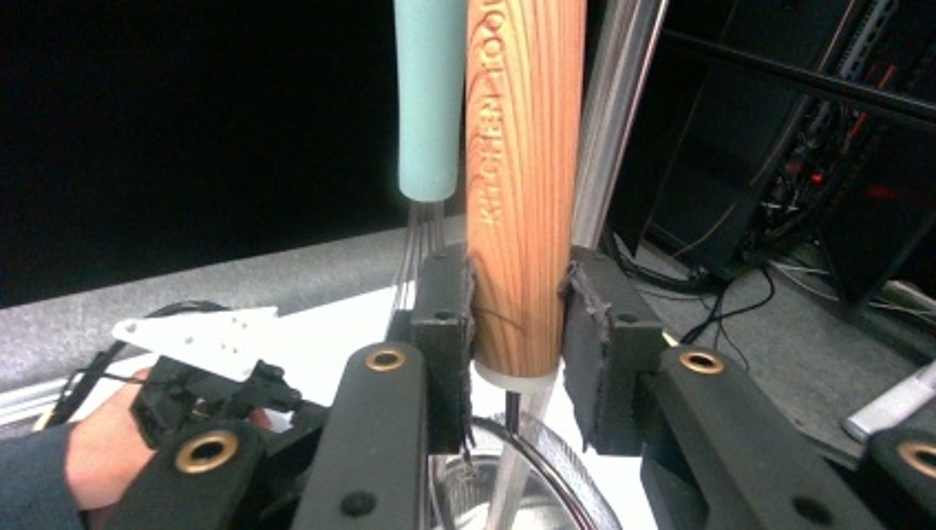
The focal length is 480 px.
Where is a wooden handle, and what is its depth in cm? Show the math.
Pixel: (541, 60)
Endpoints: (470, 186), (573, 189)
Size in pixels = sqrt((573 - 470)^2 + (189 - 186)^2) = 103 px
True size: about 2.0 cm
Distance from the camera = focal length * true size / size in pixels = 480 * 2.0 / 103 = 9.3 cm
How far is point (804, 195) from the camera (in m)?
1.693
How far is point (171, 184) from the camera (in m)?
1.104
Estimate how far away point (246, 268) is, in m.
1.401
